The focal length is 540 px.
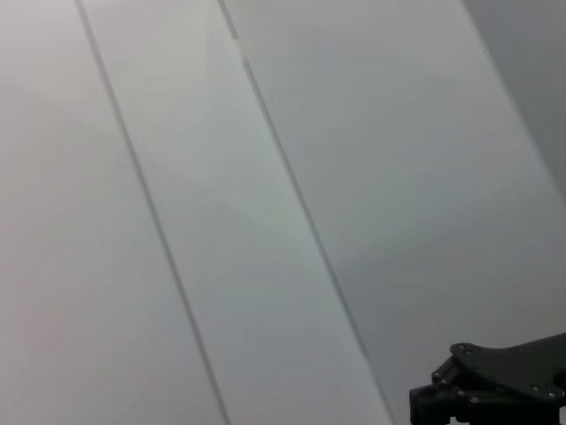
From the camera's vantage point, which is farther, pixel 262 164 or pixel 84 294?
pixel 262 164

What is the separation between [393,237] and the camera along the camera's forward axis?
883 millimetres

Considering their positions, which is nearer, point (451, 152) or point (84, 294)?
point (84, 294)

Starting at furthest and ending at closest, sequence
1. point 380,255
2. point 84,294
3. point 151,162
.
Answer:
point 380,255 > point 151,162 > point 84,294

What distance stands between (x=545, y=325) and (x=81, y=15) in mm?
767

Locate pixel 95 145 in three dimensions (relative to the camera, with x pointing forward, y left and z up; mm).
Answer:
(633, 218, 78)

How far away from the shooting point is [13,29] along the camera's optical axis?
0.600m

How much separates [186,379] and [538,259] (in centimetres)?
52.9

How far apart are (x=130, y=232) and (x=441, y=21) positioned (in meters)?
0.583

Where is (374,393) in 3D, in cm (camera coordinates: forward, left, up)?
(88.4, -14.7, -29.3)

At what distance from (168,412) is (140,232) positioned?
0.203m

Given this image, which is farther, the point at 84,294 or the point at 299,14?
the point at 299,14

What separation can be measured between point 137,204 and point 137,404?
0.756 ft

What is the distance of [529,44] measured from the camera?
103.1 centimetres

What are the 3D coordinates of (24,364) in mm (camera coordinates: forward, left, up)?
(472, 224, -132)

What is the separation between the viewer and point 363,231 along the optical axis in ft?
2.966

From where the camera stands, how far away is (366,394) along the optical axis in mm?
881

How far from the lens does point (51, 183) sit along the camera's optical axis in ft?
1.851

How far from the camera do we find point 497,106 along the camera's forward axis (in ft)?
2.715

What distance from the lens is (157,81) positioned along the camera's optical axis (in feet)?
2.551

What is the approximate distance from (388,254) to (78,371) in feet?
1.739

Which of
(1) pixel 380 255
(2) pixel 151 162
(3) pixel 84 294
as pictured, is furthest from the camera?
(1) pixel 380 255

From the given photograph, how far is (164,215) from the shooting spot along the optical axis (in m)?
0.683
